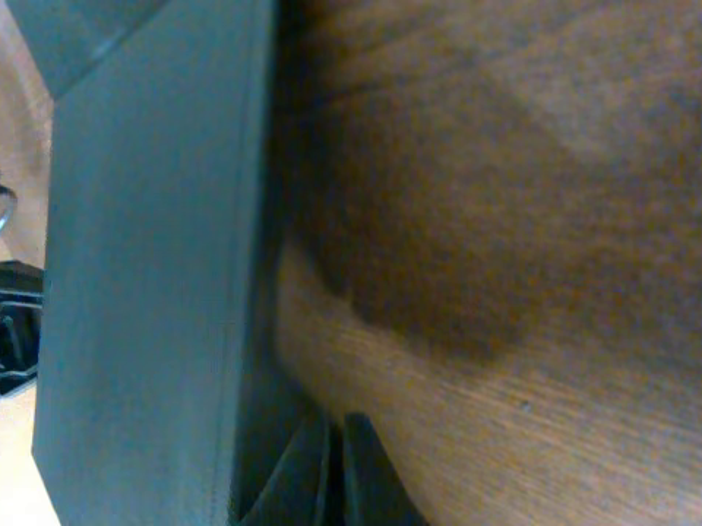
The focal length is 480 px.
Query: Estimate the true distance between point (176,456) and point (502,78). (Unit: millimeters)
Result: 114 mm or so.
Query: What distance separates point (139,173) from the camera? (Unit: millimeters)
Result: Looks like 145 mm.
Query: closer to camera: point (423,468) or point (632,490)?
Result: Point (632,490), I think.
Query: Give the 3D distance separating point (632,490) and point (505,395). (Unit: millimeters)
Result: Roughly 26 mm.
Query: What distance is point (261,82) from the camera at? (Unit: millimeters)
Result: The camera is 95 mm from point (261,82).
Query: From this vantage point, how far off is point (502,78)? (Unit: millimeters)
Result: Somewhere near 71 mm.
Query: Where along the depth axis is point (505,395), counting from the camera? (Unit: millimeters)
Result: 97 mm, roughly.
